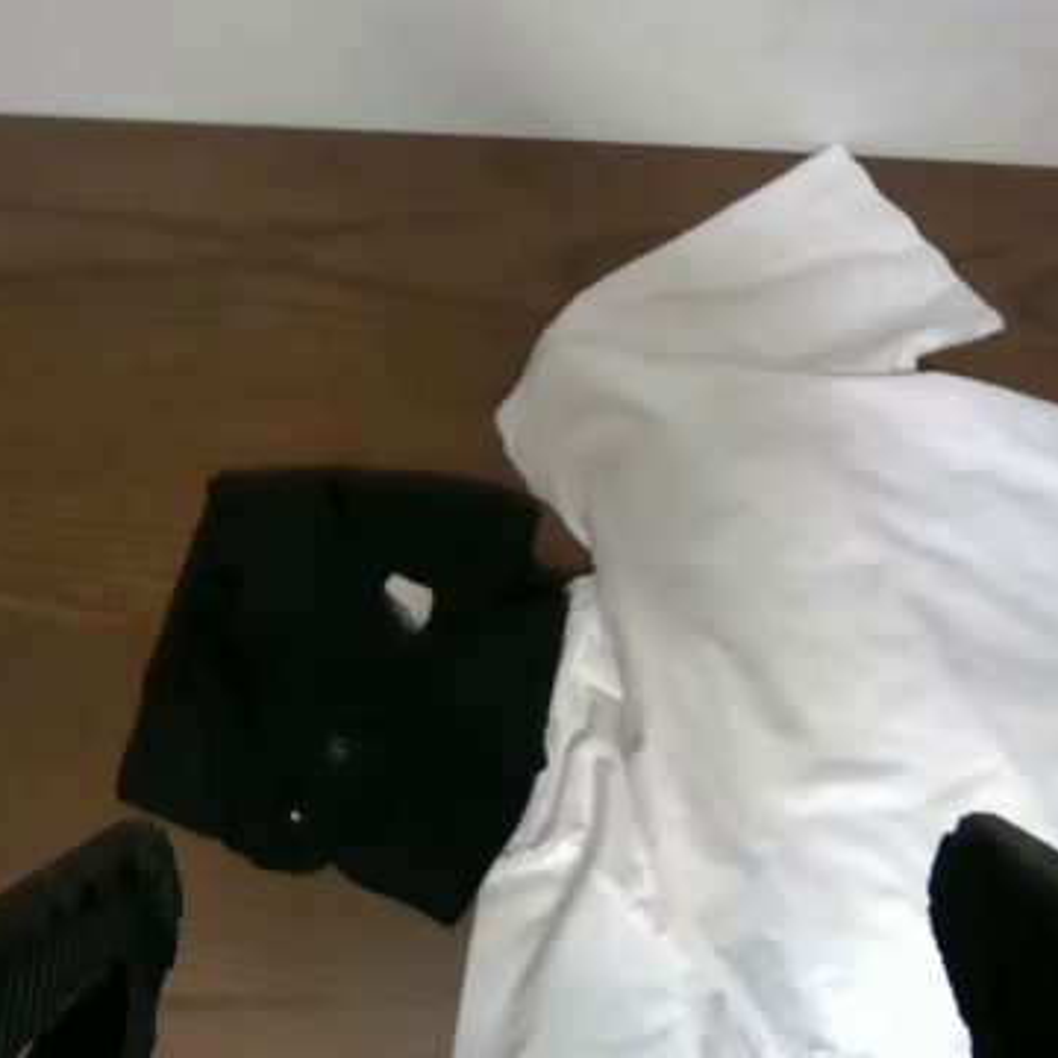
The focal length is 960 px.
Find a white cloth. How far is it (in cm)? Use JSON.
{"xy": [956, 601], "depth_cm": 53.2}
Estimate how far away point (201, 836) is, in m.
0.497
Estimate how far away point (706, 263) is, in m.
0.607
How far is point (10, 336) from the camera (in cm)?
60.2
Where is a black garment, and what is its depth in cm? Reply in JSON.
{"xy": [336, 739], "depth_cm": 46.3}
